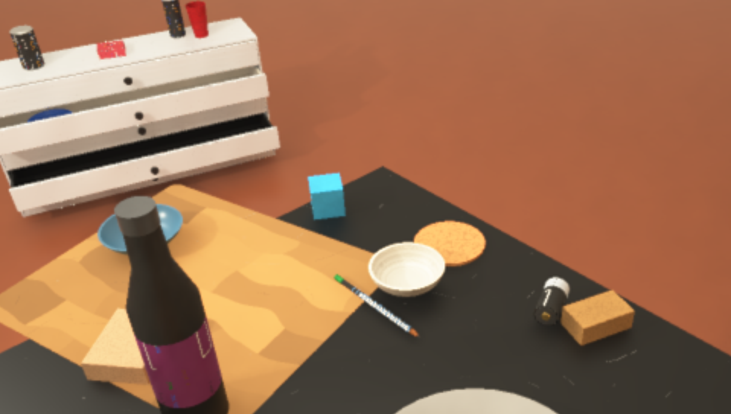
<question>Could you check which is nearer to the camera, the coaster @ (453,242) or the battery @ (552,302)?</question>
<answer>battery</answer>
<question>From where this photo was taken, how far away is point (475,391)? [inches] No need to be exact. Number only.</question>
<answer>26</answer>
<question>Check which of the block @ (326,195) and point (78,61) is farther from the camera.</question>
<answer>point (78,61)</answer>
<question>If you measured from the camera, would point (108,230) or point (137,376) be closer?</question>
<answer>point (137,376)</answer>
